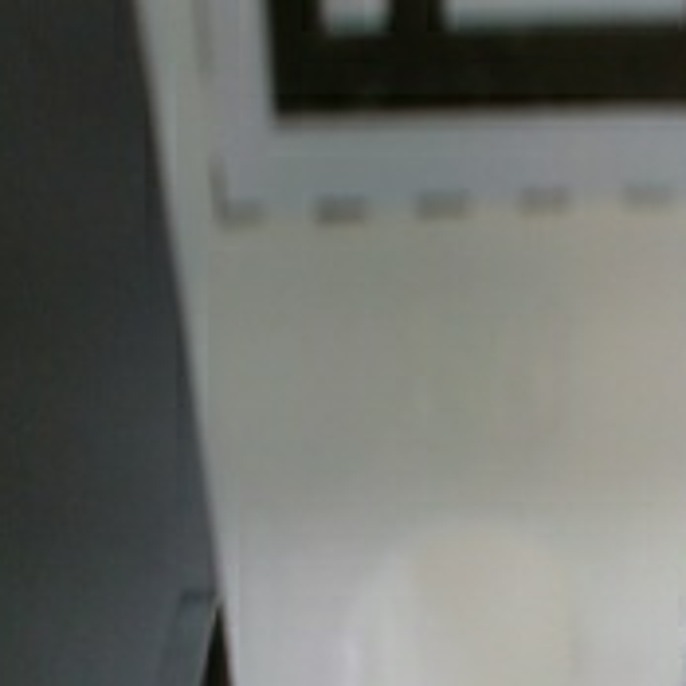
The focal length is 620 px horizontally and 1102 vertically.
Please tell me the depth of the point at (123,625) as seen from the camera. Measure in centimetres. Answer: 29.3 centimetres
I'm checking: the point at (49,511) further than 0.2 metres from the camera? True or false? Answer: true
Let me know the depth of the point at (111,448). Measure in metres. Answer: 0.254 metres
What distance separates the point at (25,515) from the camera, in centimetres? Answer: 27.2 centimetres
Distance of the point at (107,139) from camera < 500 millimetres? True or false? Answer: true
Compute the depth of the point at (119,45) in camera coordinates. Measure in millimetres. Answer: 192 millimetres
